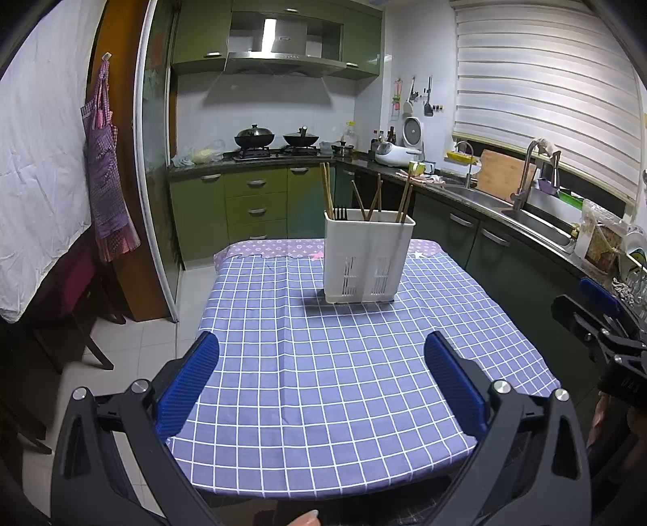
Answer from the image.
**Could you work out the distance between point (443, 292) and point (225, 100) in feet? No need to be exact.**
7 feet

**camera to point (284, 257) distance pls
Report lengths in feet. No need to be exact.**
2 feet

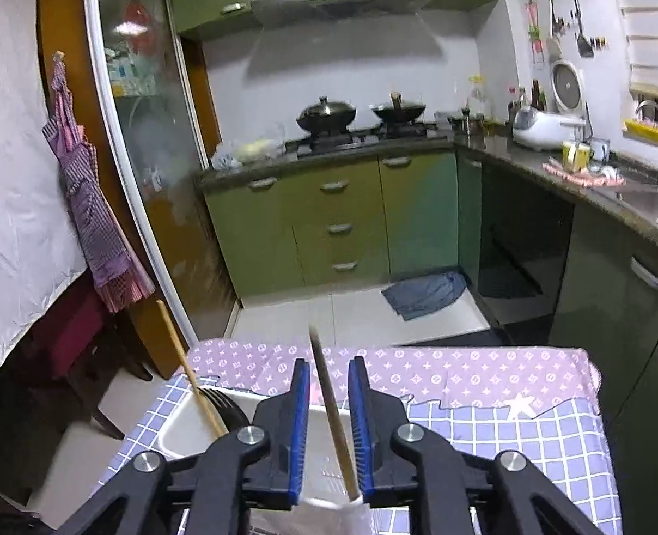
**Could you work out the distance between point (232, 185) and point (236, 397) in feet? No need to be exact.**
5 feet

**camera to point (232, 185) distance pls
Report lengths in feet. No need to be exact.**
5 feet

